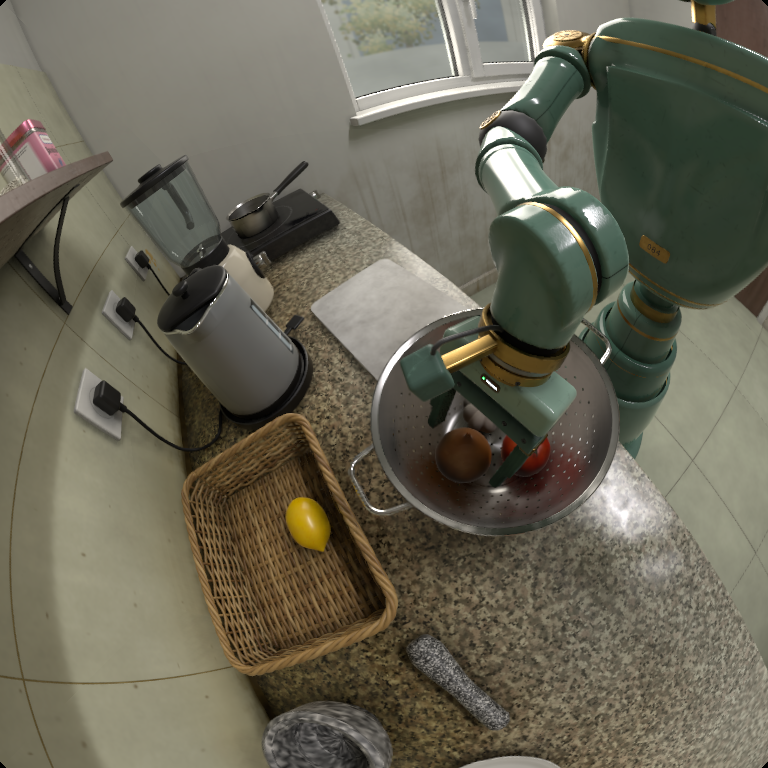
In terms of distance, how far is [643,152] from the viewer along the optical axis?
0.948ft

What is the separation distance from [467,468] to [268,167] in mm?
1027

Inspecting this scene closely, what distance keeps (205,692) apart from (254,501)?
27.6 cm

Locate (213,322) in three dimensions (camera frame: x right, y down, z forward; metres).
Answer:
(-0.204, -0.074, 0.348)

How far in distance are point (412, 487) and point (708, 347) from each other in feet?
6.474

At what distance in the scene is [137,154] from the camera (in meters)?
0.574

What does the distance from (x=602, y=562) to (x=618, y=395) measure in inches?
22.29

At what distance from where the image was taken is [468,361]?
0.198m

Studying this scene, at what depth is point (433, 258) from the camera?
4.665ft

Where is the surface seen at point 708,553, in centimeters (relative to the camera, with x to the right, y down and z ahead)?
(130.7, 68.3, 70.2)

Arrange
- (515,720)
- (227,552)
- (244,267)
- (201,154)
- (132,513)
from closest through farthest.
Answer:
(515,720), (132,513), (227,552), (244,267), (201,154)

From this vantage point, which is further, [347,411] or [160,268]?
[160,268]

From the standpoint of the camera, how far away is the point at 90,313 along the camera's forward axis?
1.245 feet

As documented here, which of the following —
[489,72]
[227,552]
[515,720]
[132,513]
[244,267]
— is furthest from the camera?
[489,72]

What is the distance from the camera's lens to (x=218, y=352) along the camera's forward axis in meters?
0.372

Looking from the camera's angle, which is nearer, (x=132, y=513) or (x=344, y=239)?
(x=132, y=513)

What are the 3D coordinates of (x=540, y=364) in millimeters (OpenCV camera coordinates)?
(101, -13, 193)

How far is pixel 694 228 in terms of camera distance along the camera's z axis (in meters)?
0.283

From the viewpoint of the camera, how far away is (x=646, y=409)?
0.653 meters

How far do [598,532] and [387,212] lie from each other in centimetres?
122.3

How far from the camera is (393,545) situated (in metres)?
0.350

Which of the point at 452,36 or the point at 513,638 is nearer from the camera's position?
the point at 513,638

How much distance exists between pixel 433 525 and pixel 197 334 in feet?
1.165
